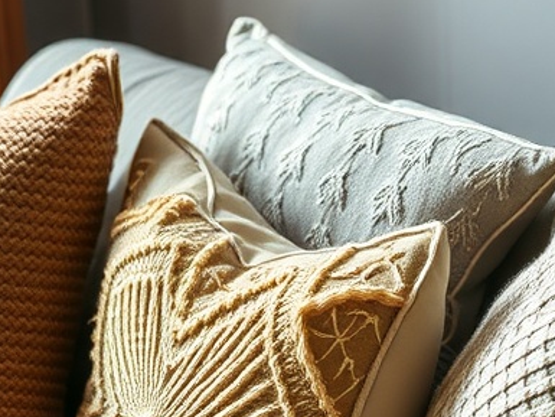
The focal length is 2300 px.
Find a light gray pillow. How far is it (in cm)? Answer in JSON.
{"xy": [366, 163], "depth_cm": 230.9}
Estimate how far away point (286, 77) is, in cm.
250.0
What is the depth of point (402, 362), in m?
2.112
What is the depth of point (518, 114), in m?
2.869
